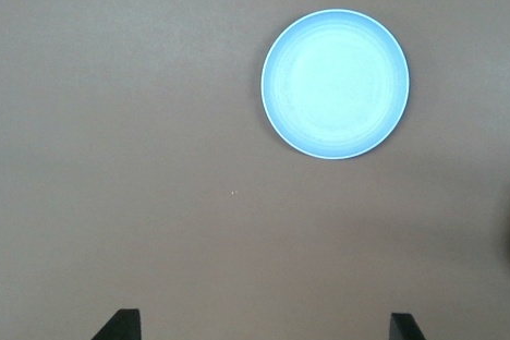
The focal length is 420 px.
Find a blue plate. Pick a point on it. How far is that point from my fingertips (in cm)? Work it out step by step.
Where the fingertips would meet: pixel (265, 337), depth ≈ 16.4 cm
Blue plate: pixel (334, 84), depth ≈ 58.9 cm
Forward = object depth - fingertip depth = 58.9 - 16.4 = 42.5 cm
Right of the fingertips ≈ 6.8 cm
Down from the fingertips ≈ -19.3 cm
Straight-line distance = sqrt(forward^2 + right^2 + down^2) = sqrt(42.5^2 + 6.8^2 + (-19.3)^2) = 47.2 cm
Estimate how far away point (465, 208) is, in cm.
62.1
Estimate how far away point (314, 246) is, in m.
0.646
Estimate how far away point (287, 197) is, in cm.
63.2
